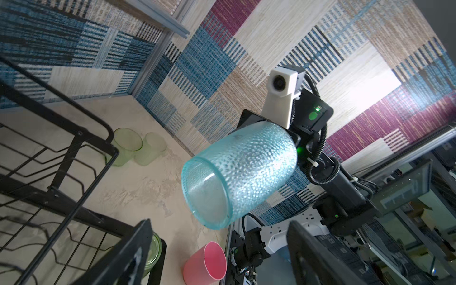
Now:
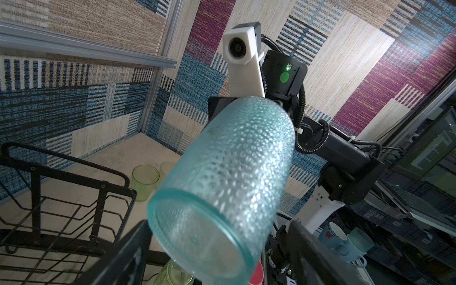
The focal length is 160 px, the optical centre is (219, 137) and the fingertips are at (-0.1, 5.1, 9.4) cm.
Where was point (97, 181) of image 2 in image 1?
[74, 125]
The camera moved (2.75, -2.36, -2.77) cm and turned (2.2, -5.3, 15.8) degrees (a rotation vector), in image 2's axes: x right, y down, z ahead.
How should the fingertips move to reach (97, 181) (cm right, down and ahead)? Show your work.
Same point in image 1: (74, 125)
Lens distortion: small, but non-square pixels can throw off triangulation
Estimated depth ≈ 26.2 cm
Right of the camera ≈ -19.9 cm
Down from the camera ≈ 6.7 cm
From the fingertips = (right, down, depth) − fingertips = (-19.9, 6.7, 26.2) − (-0.1, 5.1, 9.4) = (-19.8, 1.6, 16.8) cm
If I closed now, would that point be between the fingertips? no
